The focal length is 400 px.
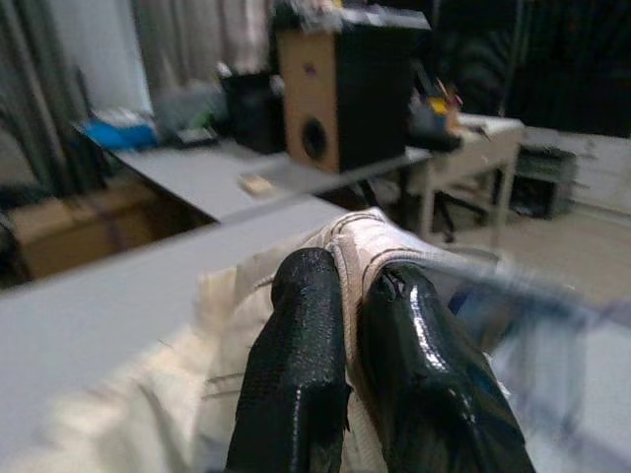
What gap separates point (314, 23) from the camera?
873mm

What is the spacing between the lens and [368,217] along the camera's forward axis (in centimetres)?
11.7

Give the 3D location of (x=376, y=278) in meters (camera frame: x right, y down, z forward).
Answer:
(0.012, 0.008, 0.085)

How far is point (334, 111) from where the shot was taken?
912 mm

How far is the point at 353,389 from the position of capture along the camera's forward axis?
0.254 feet

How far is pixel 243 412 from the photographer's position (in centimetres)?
6.2

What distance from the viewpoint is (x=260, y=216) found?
828 millimetres

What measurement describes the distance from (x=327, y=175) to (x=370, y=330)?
36.07 inches

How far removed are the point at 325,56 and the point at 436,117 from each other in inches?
18.11

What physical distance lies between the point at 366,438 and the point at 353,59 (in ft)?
3.040

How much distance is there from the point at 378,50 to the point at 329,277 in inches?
37.87

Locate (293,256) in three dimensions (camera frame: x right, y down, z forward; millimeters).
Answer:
(-6, 4, 89)

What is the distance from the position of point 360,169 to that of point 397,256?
94.1cm

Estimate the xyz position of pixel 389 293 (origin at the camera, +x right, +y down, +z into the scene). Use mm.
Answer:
(14, 11, 78)

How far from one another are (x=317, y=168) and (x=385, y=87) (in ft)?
0.847

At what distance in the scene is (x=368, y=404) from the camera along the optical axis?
7.7 centimetres

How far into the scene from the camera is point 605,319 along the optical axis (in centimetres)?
39.8

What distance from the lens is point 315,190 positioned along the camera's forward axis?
912 mm
